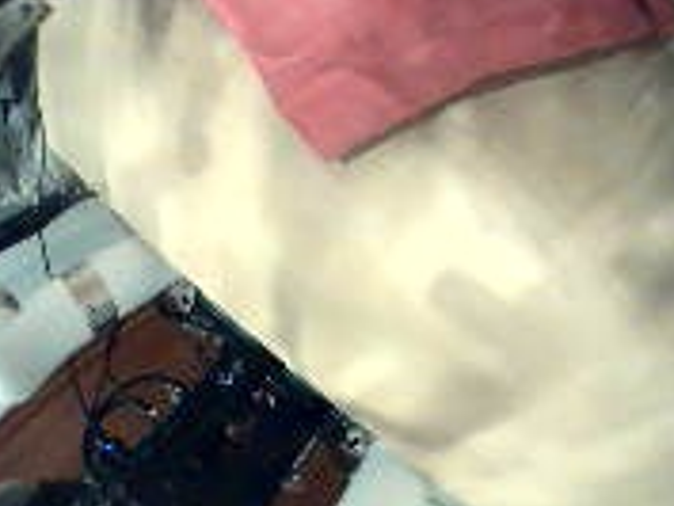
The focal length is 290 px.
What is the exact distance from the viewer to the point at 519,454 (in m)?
0.18

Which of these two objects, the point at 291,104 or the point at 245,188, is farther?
the point at 245,188

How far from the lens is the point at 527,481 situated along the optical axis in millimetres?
181

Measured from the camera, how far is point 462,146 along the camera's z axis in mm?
134

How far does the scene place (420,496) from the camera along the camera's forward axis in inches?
9.53

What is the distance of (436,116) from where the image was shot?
0.13 meters

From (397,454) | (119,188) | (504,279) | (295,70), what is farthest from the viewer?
(119,188)

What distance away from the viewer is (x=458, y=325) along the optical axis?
17.1 centimetres

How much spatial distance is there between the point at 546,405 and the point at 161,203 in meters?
0.39

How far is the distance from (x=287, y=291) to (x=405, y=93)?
6.96 inches

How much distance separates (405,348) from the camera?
0.20 meters

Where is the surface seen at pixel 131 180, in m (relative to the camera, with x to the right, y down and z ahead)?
(-0.240, -0.099, 0.297)

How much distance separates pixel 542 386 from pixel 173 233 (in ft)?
1.20

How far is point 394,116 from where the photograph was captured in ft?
0.38

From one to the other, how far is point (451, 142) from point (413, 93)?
0.126ft

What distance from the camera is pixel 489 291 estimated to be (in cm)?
15.3

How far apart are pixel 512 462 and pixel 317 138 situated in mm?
286

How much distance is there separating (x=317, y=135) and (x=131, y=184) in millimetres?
286

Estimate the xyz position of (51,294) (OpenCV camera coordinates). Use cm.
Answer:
(-33.4, 2.7, 24.0)

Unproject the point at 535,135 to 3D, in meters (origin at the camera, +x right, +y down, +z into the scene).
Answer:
(0.088, -0.057, 0.114)

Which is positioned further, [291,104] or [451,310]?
[451,310]

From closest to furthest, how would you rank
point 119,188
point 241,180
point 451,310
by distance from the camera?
1. point 451,310
2. point 241,180
3. point 119,188

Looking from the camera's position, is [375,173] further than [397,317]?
No
